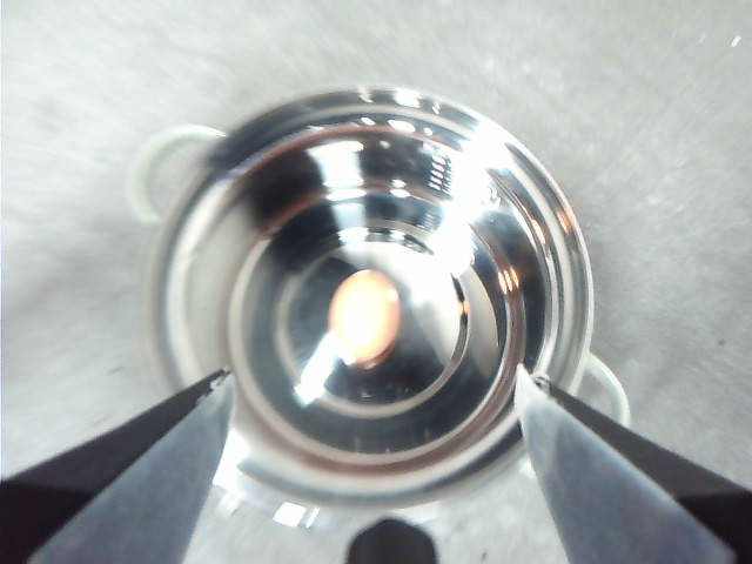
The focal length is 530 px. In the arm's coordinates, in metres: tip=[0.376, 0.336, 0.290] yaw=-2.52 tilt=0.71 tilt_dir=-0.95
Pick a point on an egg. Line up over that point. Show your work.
Egg: at (364, 315)
Spot straight below the gripper: (380, 432)
Gap right in the image: about -0.012 m
Gap up in the image: about 0.076 m
Image right, in the arm's axes = (cos(yaw), sin(yaw)) = (cos(-2.52), sin(-2.52)) = (-0.813, -0.582)
Image up, in the arm's axes = (-sin(yaw), cos(yaw)) = (0.582, -0.813)
Move = gap right * image right + gap up * image up = -0.012 * (-0.813, -0.582) + 0.076 * (0.582, -0.813) = (0.054, -0.055) m
Goal = tip + move = (0.376, 0.336) + (0.054, -0.055) = (0.430, 0.281) m
Distance to move = sqrt(0.054^2 + (-0.055)^2) = 0.077 m
Already lined up (within 0.02 m)? 0.077 >= 0.02, so no
